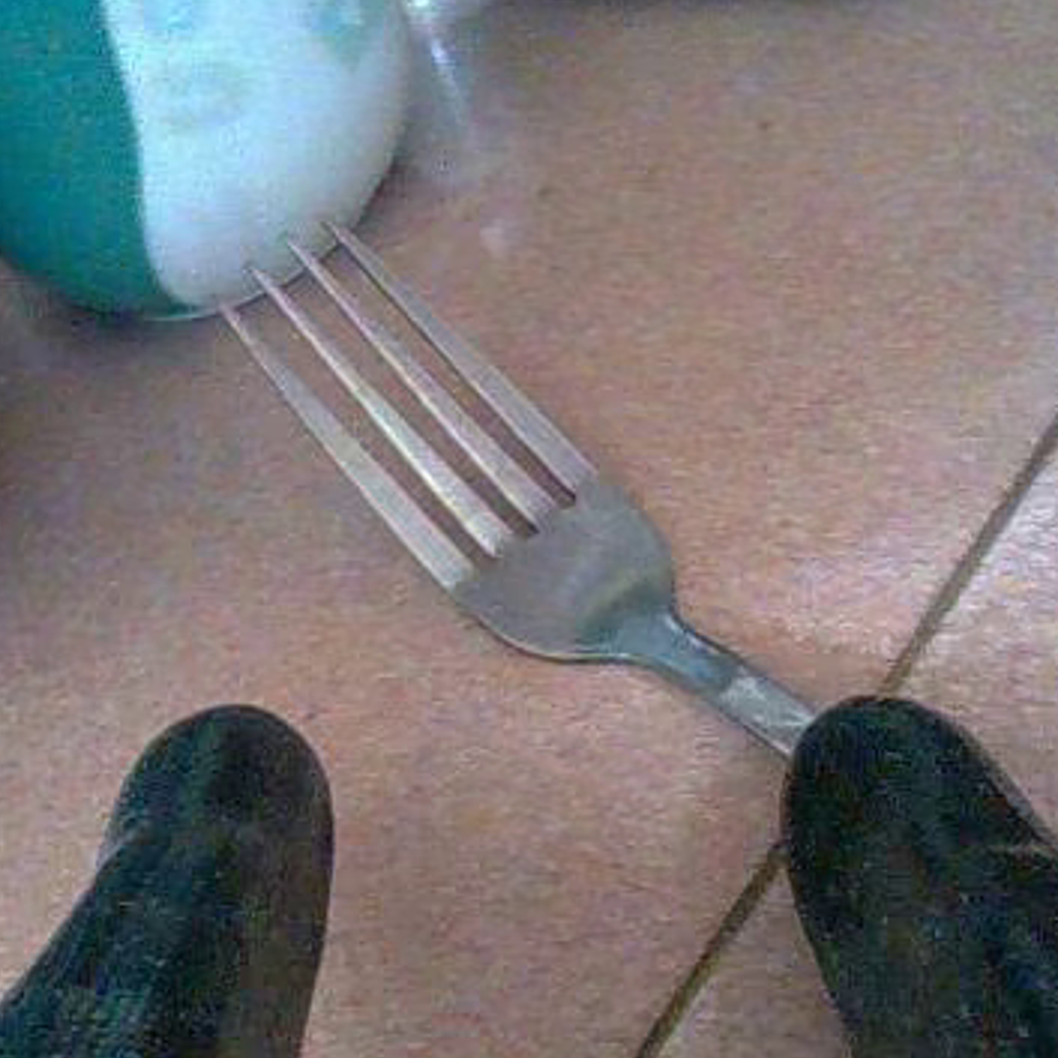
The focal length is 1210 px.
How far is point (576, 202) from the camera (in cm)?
17.1
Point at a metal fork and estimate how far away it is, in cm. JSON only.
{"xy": [570, 582], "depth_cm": 13.5}
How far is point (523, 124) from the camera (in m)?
0.186
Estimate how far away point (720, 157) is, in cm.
16.6
